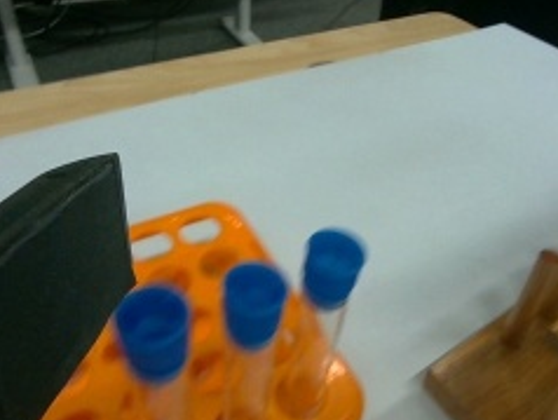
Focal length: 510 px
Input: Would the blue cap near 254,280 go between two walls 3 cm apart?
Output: yes
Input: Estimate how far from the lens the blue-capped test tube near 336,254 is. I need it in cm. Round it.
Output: 14 cm
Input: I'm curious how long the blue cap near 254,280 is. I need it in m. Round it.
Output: 0.02 m
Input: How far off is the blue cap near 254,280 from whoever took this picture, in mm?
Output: 126 mm
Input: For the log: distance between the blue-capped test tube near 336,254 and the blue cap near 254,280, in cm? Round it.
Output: 2 cm
